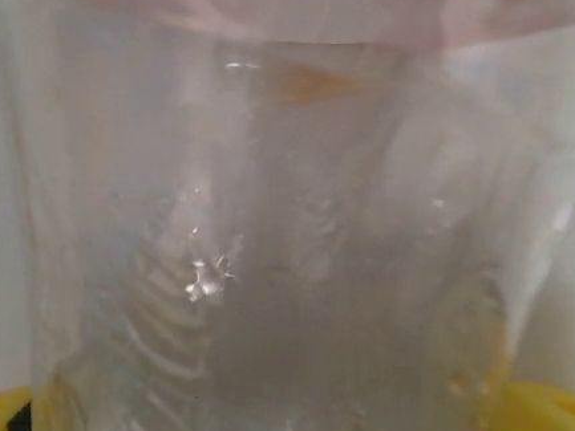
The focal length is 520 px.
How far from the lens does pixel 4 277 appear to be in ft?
0.326

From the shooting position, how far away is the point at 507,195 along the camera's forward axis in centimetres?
8.4

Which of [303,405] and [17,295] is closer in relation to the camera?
[303,405]

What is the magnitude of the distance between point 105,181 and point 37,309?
0.097 ft

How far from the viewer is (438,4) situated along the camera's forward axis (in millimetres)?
82

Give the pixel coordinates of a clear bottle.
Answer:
(280, 230)

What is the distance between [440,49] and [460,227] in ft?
0.092

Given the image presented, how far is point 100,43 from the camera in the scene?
89 mm

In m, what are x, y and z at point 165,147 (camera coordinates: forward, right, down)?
(0.086, -0.020, -0.011)

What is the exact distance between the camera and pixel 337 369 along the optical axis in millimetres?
80

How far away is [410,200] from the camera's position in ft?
0.274

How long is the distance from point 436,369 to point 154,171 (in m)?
0.055

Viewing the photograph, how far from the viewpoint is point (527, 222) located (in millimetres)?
84

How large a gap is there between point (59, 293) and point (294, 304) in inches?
1.64

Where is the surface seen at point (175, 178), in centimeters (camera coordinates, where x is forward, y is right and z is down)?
(8.5, -1.8, -0.6)

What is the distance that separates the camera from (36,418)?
82mm
